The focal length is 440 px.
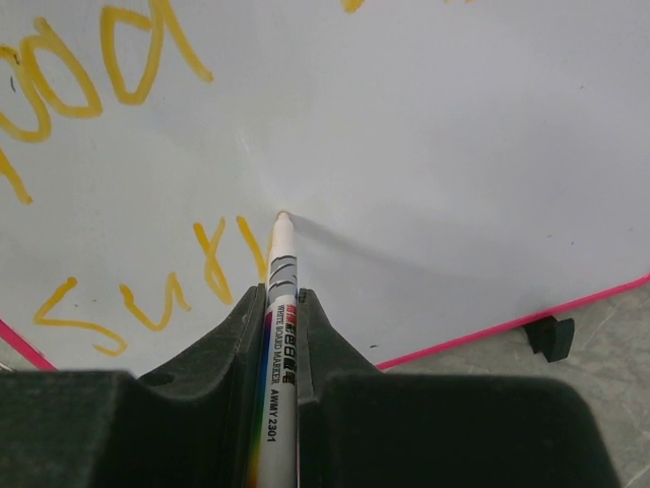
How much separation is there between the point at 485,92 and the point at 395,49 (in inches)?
1.65

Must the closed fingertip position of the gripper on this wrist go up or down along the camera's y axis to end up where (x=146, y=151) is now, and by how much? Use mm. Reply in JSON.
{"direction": "up", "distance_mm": 51}

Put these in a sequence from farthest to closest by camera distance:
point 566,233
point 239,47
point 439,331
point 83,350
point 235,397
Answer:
point 439,331 > point 566,233 > point 83,350 > point 239,47 > point 235,397

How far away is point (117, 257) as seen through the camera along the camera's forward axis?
179 millimetres

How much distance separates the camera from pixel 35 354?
0.665 ft

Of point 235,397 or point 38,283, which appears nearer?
point 235,397

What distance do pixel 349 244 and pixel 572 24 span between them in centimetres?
11.7

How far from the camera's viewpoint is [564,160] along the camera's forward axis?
0.656 feet

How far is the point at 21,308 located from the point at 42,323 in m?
0.012

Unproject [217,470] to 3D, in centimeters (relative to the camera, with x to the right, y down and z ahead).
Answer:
(-1.7, 3.5, 6.8)

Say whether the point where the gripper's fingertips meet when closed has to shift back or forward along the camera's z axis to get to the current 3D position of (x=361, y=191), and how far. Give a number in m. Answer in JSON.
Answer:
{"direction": "forward", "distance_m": 0.037}

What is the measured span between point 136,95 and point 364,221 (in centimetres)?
10.4

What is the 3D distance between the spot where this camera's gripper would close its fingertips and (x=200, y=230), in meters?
0.054

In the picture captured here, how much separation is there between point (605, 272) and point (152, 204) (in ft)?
0.830

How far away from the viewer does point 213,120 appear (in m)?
0.152

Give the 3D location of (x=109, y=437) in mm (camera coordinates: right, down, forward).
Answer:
(-19, 17, 37)

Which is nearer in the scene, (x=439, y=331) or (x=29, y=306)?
(x=29, y=306)

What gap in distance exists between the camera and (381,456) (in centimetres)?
3.1

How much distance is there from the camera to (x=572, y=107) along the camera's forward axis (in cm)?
18.3

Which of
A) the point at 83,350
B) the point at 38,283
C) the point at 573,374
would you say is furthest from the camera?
the point at 573,374

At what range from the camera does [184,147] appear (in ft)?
0.510

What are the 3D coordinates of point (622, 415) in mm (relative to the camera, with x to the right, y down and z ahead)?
(192, 111, 295)

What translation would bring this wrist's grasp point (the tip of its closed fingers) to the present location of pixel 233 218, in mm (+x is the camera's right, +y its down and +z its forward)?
(-23, -29, 31)

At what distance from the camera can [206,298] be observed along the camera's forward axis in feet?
0.673

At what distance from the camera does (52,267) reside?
6.89 inches

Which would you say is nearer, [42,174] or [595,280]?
[42,174]

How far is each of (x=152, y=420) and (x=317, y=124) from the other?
133mm
